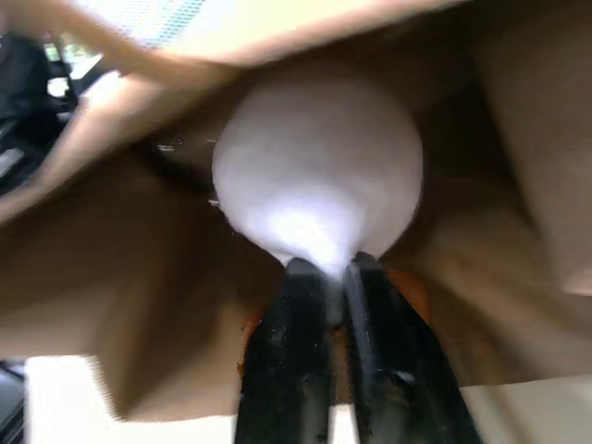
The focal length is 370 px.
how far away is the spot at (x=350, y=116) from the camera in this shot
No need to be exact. It's roughly 9 centimeters from the lens.
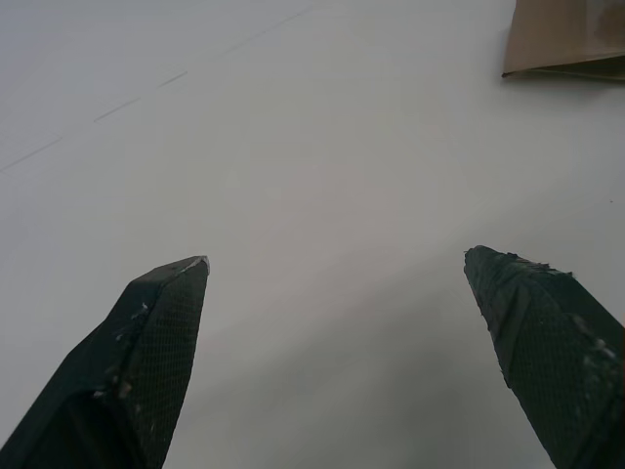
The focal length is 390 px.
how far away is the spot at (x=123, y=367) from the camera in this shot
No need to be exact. It's roughly 6 centimeters from the lens.
